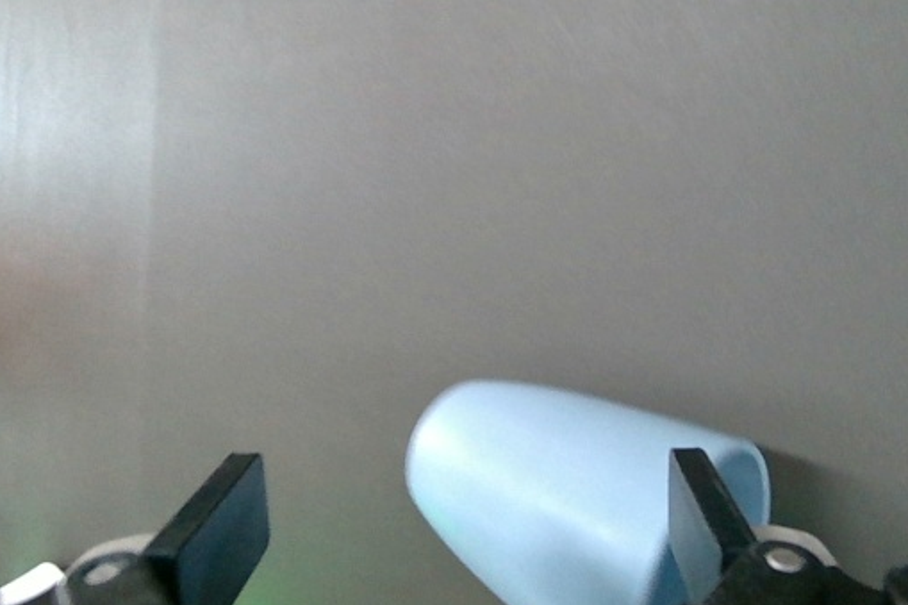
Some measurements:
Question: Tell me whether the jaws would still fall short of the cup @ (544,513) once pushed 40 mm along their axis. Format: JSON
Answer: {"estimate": false}

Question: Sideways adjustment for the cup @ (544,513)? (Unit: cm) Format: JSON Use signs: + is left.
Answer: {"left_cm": -1.9}

